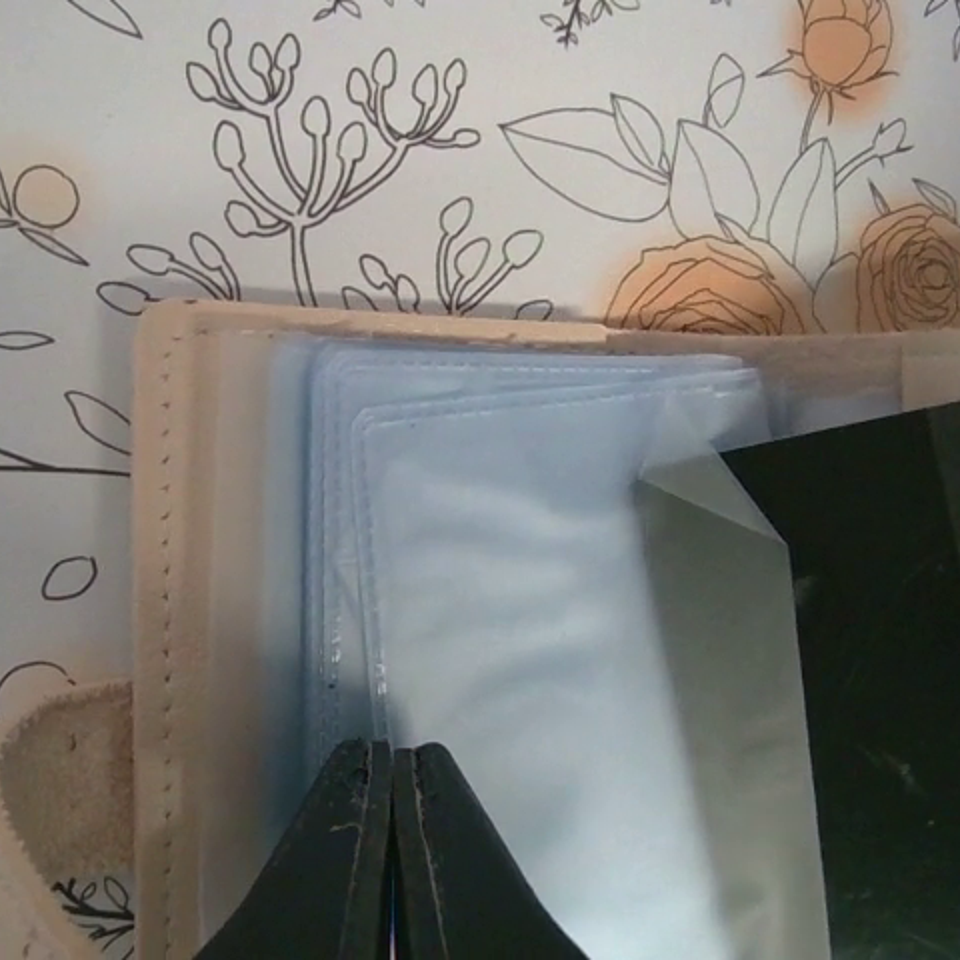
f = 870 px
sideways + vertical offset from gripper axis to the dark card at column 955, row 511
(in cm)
Right by 6.3 cm and up by 2.7 cm.
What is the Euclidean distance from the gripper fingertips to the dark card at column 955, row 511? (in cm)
Roughly 7.0 cm.
